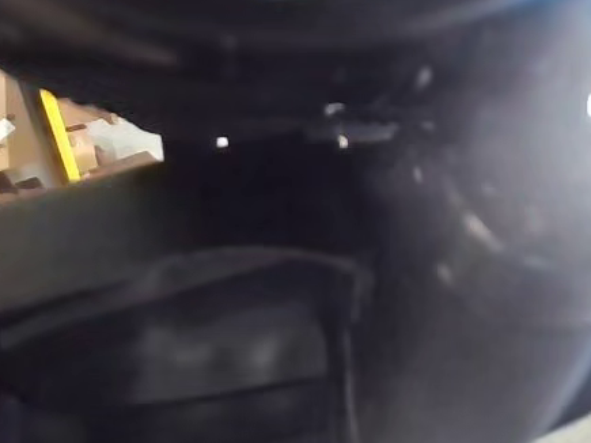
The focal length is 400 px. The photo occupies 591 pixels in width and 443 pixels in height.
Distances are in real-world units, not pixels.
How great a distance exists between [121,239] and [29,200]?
22 mm

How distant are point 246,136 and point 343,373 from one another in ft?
0.16

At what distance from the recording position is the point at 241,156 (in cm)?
7.2

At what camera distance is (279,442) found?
0.09 metres

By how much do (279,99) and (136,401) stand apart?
3.08 inches

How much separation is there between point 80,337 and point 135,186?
33mm

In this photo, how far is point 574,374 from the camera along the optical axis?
6.7 centimetres

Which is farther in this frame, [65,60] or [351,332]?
[351,332]

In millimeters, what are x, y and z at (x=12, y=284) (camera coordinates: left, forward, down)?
(49, 68, 11)

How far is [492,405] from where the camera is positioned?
0.234 ft

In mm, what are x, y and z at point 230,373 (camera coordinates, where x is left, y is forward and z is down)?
(14, 85, 32)

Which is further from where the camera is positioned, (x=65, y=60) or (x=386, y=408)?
(x=386, y=408)

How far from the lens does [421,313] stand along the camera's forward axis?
0.07 m

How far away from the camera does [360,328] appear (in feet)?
0.25

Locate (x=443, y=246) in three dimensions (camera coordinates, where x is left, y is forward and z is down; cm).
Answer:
(-2.2, 6.0, 0.4)

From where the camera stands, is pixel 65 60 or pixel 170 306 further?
pixel 170 306

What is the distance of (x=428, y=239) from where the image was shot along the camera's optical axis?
0.06 metres

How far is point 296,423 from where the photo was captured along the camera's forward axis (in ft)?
0.29

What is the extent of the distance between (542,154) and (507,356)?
0.106 feet

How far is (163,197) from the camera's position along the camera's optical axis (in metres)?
0.07

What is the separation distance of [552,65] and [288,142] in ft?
0.12
